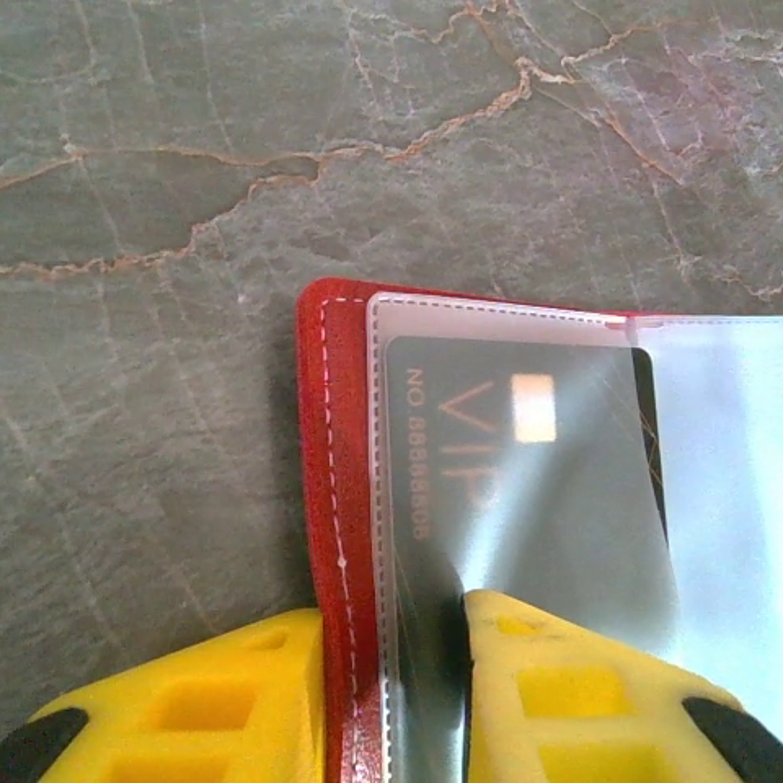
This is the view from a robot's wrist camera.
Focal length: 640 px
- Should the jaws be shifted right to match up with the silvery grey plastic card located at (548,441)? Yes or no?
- Yes
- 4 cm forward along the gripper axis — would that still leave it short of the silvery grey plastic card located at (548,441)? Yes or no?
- No
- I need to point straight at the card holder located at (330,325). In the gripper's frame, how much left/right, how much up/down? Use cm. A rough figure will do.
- Left 1 cm, up 4 cm
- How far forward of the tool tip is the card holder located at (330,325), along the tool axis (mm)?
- 17 mm
